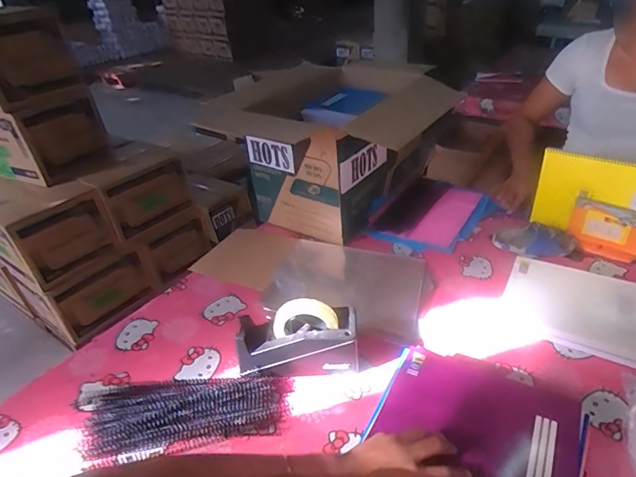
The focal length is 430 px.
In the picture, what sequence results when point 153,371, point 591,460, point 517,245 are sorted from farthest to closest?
1. point 517,245
2. point 153,371
3. point 591,460

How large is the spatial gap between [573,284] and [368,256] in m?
0.450

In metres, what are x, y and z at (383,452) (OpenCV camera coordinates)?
(0.076, 0.247, 0.477)

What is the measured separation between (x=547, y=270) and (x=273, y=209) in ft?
2.200

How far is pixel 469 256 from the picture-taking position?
97.4 centimetres

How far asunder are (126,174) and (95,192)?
0.194 meters

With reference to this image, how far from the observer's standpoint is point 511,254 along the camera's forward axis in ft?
3.108

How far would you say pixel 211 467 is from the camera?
15.85 inches

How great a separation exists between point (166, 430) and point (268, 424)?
0.507ft

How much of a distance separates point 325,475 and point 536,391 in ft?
1.098

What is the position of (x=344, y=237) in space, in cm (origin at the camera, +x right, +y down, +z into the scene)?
(6.6, -0.1, 103.4)

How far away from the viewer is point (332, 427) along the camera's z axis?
2.122 ft

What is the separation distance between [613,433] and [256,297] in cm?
66.4

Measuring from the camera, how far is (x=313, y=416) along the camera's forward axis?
667 millimetres

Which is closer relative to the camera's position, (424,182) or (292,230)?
(292,230)

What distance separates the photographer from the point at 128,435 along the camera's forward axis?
658mm

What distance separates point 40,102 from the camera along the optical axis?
1824 mm

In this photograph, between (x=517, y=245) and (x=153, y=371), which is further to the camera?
(x=517, y=245)

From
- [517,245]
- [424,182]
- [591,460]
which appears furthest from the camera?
[424,182]

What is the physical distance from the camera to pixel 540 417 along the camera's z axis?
0.545 metres

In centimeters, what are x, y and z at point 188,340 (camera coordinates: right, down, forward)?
(-24.8, 19.8, 83.7)

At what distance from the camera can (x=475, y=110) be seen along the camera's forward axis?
6.806 feet
